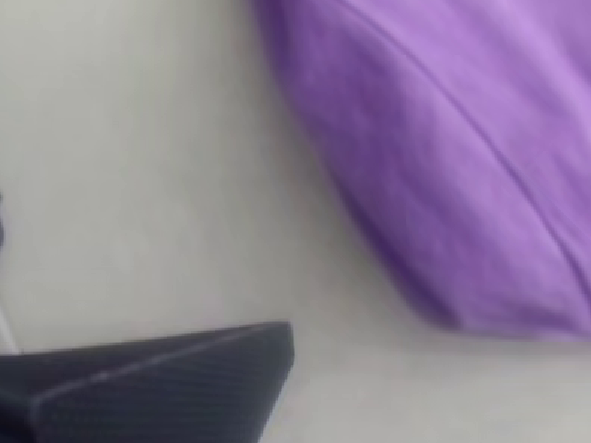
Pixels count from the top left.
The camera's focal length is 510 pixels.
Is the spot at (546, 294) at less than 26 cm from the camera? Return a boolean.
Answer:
True
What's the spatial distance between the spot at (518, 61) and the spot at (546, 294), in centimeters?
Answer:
6.7 cm
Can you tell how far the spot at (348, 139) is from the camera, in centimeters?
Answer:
15.0 cm
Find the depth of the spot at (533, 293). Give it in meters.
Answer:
0.130 m
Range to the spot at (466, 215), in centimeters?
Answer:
13.2 cm
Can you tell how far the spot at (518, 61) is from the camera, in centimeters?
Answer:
12.9 cm
